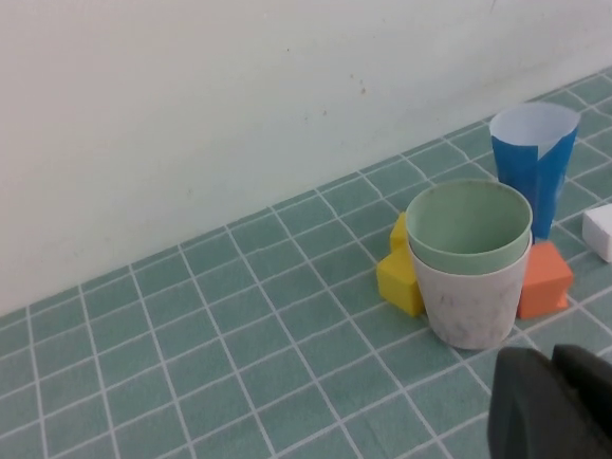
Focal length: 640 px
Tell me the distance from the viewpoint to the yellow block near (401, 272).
Approximately 49.5 centimeters.
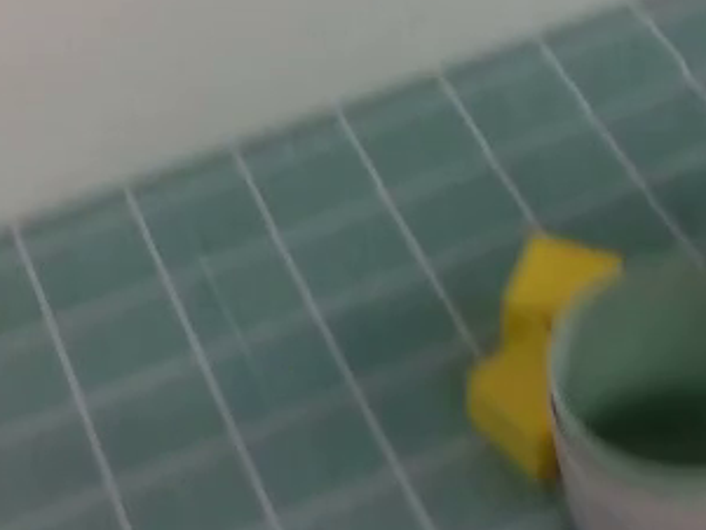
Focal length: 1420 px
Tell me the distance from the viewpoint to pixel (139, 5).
Approximately 56.5 centimeters.
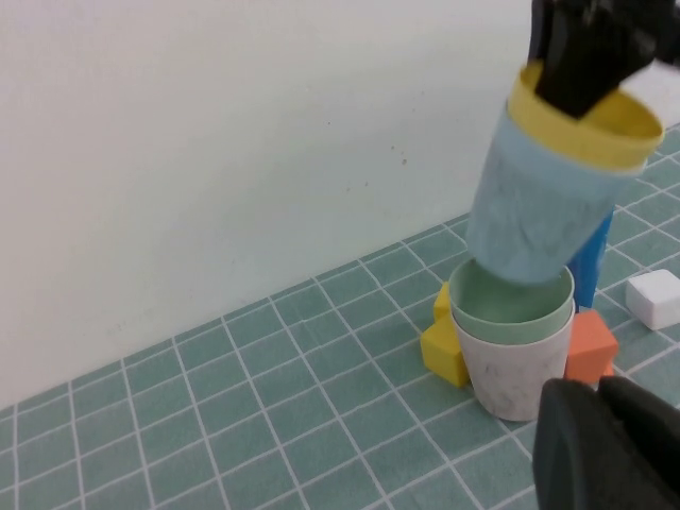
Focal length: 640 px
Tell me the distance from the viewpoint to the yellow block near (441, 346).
Approximately 49.3 centimeters.
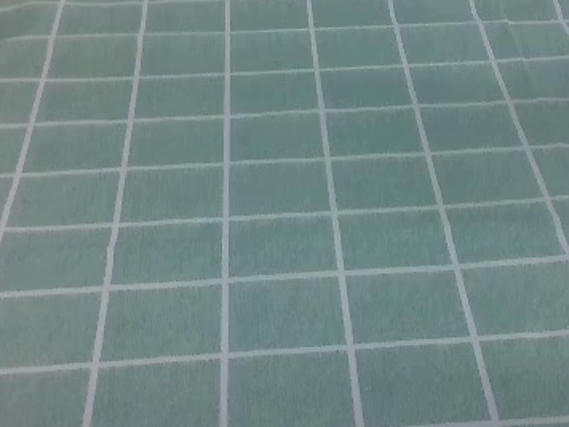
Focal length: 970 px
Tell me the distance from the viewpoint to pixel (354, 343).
Approximately 37.9 centimeters.
